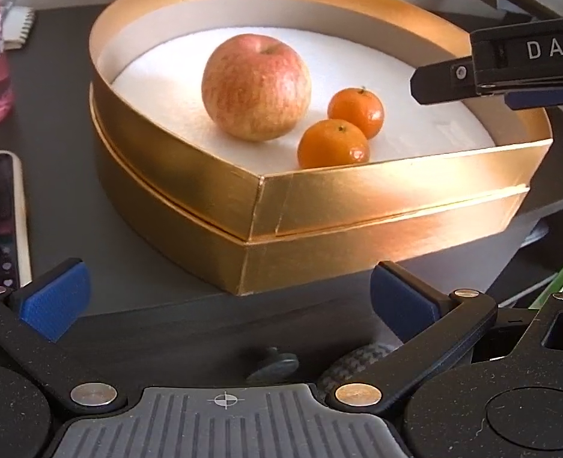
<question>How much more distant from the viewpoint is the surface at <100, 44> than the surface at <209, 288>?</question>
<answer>3.8 cm.</answer>
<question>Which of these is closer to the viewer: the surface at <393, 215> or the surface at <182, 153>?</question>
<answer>The surface at <182, 153>.</answer>
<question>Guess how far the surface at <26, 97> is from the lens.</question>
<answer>34.3 cm.</answer>
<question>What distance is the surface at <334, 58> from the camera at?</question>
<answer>44.5 cm.</answer>
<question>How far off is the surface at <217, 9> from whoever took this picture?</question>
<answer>42.8 cm.</answer>
